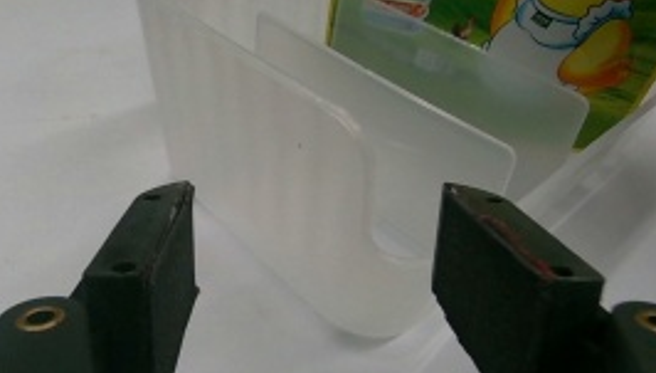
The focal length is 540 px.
Input: Range to pixel column 339, row 8? Report lengths in mm.
Output: 269 mm
Input: Let me know the depth of pixel column 270, row 228. Report lengths in mm.
Output: 191 mm
Input: Depth-wise, which is further back, pixel column 104, row 72 or pixel column 533, row 43?
Output: Pixel column 104, row 72
Input: Depth of pixel column 410, row 213 from the viewer? Report lengths in mm.
Output: 224 mm
Input: What depth would a depth sensor at the camera report for pixel column 270, row 260? Report lengths in mm.
Output: 200 mm
